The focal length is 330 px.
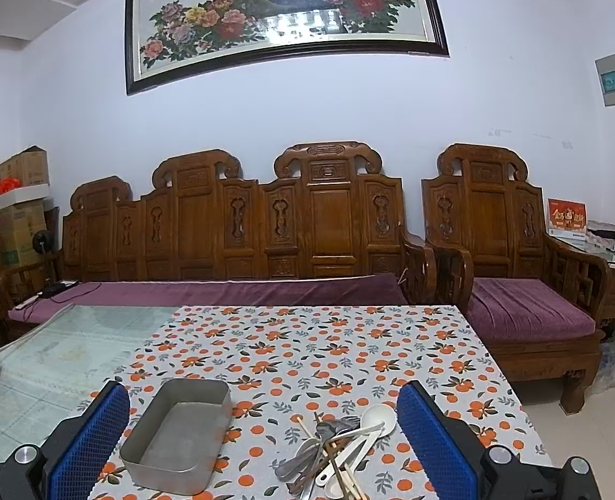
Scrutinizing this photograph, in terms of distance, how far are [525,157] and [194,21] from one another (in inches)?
76.36

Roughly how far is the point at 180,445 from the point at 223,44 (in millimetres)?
1833

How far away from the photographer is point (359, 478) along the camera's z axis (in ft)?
1.169

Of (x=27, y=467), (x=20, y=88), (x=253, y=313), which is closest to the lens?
(x=27, y=467)

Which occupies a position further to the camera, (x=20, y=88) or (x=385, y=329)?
(x=20, y=88)

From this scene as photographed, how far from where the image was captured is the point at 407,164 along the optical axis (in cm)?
154.9

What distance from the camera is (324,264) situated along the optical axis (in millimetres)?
1563

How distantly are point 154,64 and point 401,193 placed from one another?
1553 millimetres

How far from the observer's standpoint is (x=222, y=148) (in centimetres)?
164.9

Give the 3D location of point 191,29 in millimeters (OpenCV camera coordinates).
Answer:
(-601, -1305, 1502)

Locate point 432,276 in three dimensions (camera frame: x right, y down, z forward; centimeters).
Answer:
(38.2, 7.3, 95.5)

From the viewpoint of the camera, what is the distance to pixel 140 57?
1.562 meters

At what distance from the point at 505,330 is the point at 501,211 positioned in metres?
0.767

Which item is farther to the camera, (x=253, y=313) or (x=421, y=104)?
(x=421, y=104)

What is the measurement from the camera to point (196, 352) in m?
0.704

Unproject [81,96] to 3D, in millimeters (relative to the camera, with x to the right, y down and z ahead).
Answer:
(-1451, -1111, 1663)

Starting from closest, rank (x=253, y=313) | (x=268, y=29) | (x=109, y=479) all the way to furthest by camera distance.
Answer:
(x=109, y=479) → (x=253, y=313) → (x=268, y=29)

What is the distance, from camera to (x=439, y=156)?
1500mm

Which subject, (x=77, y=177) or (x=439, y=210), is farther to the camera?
(x=77, y=177)

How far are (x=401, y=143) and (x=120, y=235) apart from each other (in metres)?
1.631

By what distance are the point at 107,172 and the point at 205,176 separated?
0.719 m

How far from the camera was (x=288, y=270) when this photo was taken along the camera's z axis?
5.192 ft

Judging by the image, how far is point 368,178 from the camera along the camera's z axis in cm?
155.3
